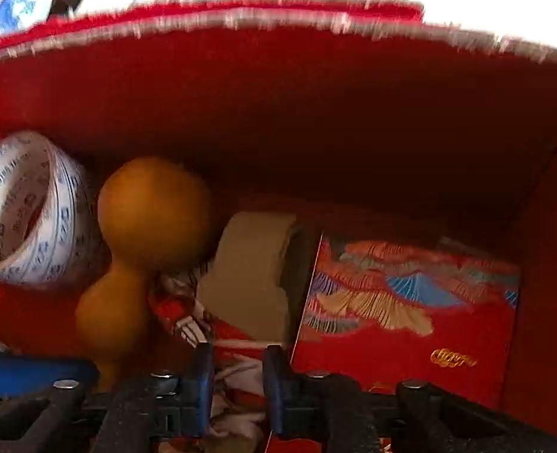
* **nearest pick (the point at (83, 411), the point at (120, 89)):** The point at (83, 411).
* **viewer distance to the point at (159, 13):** 5.3 inches.
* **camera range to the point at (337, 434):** 2.8 inches.
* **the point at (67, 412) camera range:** 2.9 inches.
